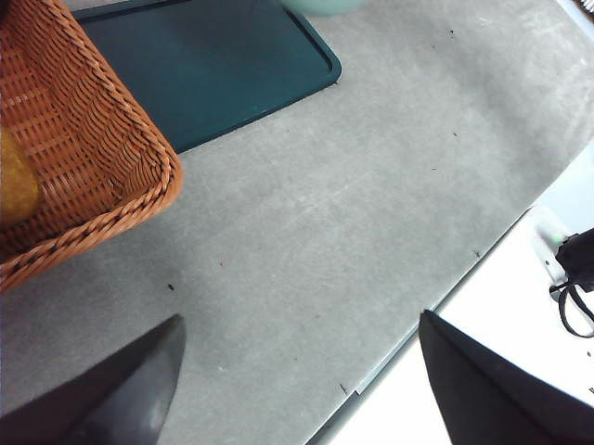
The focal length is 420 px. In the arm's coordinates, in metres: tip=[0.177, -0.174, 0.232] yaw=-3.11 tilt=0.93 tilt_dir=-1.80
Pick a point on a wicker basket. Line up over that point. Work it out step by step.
Wicker basket: at (83, 140)
Going straight down, the gripper lands at: (206, 410)
Offset right in the image: about -0.119 m
Offset up in the image: about 0.186 m
Image right, in the arm's axes = (cos(yaw), sin(yaw)) = (cos(-3.11), sin(-3.11)) = (-1.000, -0.032)
Image up, in the arm's axes = (-sin(yaw), cos(yaw)) = (0.032, -1.000)
Move = offset right * image right + offset up * image up = -0.119 * (-1.000, -0.032) + 0.186 * (0.032, -1.000) = (0.125, -0.182) m
New position = tip + move = (0.177, -0.174) + (0.125, -0.182) = (0.302, -0.356) m
Distance to move = sqrt(0.125^2 + (-0.182)^2) = 0.221 m
Lined up to begin with (within 0.02 m)? 0.221 >= 0.02, so no
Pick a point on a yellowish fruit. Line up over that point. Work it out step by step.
Yellowish fruit: at (14, 189)
Going straight down, the gripper lands at: (206, 410)
Offset right in the image: about -0.138 m
Offset up in the image: about 0.112 m
Image right, in the arm's axes = (cos(yaw), sin(yaw)) = (cos(-3.11), sin(-3.11)) = (-1.000, -0.032)
Image up, in the arm's axes = (-sin(yaw), cos(yaw)) = (0.032, -1.000)
Move = offset right * image right + offset up * image up = -0.138 * (-1.000, -0.032) + 0.112 * (0.032, -1.000) = (0.142, -0.108) m
New position = tip + move = (0.177, -0.174) + (0.142, -0.108) = (0.319, -0.282) m
Distance to move = sqrt(0.142^2 + (-0.108)^2) = 0.178 m
Lined up to begin with (within 0.02 m)? 0.178 >= 0.02, so no
